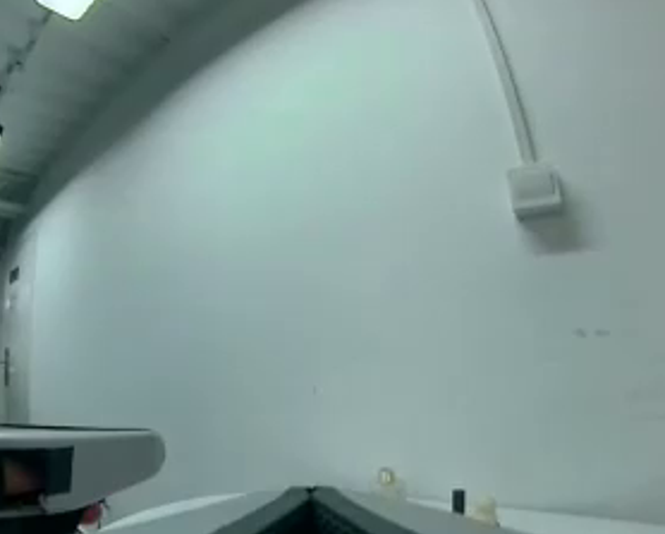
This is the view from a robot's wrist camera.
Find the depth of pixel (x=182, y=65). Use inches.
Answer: 55.8 in
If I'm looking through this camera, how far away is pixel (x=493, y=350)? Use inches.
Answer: 25.0 in
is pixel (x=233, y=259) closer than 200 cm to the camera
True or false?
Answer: true
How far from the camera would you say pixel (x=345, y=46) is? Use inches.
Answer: 37.3 in
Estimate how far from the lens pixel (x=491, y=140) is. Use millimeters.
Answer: 703 mm
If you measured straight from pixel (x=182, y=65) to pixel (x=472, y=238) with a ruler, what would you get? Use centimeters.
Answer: 143.7 cm
